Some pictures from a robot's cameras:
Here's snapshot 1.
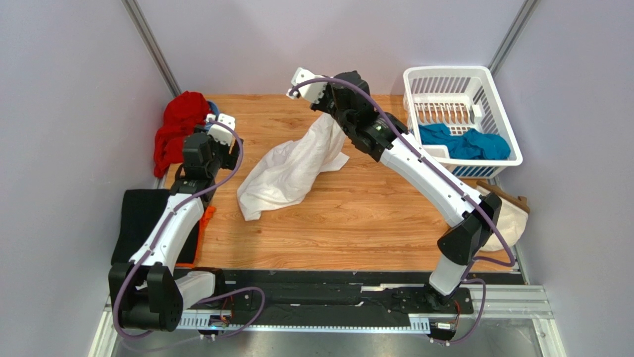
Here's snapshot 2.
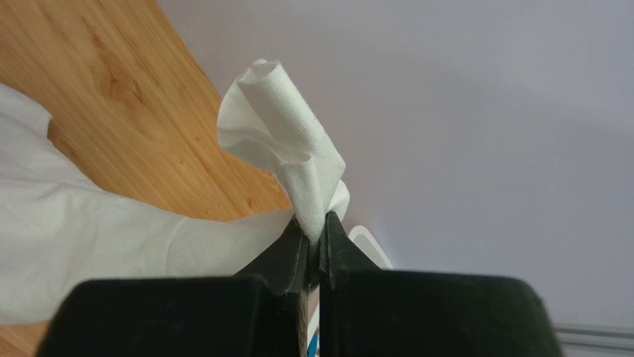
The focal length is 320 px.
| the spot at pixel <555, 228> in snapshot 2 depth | 0.480 m |
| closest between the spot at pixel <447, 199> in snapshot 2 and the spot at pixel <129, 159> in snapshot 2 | the spot at pixel <129, 159> in snapshot 2 |
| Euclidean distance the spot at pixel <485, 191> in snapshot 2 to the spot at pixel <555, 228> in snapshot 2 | 0.117 m |
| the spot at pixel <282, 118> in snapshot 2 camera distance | 0.103 m |
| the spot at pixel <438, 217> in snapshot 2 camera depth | 0.556 m |
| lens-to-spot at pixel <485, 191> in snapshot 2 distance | 0.490 m |
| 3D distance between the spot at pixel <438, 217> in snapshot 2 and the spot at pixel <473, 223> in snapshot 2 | 0.055 m |
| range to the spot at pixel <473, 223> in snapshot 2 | 0.536 m |
